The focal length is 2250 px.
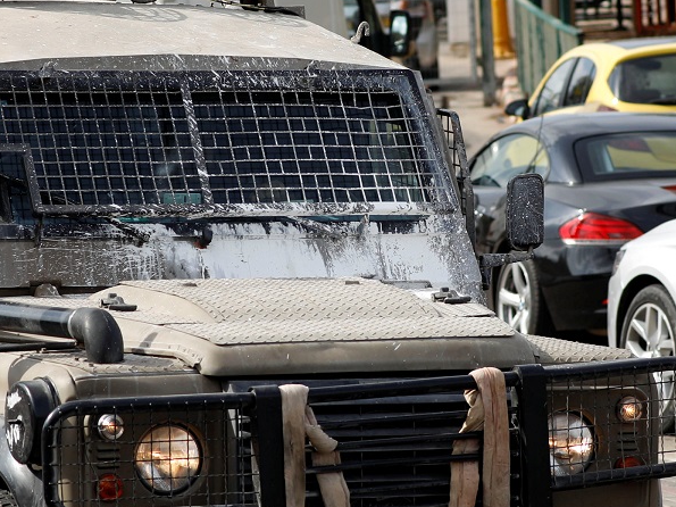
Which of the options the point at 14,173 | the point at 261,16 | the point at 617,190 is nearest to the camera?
the point at 14,173

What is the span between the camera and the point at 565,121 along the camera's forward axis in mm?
14626

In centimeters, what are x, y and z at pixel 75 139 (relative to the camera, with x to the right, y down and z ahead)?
(-76, -33, 659)

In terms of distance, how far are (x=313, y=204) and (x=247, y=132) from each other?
0.30m

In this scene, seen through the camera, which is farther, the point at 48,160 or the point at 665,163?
the point at 665,163

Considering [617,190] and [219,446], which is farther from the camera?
[617,190]

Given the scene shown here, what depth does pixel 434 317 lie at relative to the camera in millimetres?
5909

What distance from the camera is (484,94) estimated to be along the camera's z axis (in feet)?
111

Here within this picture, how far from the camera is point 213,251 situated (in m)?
6.53

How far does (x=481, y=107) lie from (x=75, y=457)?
2873 centimetres

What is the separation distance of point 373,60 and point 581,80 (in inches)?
473

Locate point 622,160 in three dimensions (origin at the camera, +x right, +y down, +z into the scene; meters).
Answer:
(1.81, -0.59, 14.30)

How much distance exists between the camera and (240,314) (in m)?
5.83

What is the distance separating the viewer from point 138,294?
6.16 meters

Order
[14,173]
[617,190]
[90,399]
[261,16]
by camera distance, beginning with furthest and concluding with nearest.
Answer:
[617,190] → [261,16] → [14,173] → [90,399]

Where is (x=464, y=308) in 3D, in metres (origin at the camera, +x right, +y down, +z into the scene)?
(0.35, 0.15, 6.21)

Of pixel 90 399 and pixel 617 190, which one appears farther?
pixel 617 190

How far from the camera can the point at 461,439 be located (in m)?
5.54

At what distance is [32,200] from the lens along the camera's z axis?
6461mm

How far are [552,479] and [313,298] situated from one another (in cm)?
89

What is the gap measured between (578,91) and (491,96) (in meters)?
14.7

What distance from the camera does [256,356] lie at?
17.9 ft

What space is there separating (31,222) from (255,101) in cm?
83
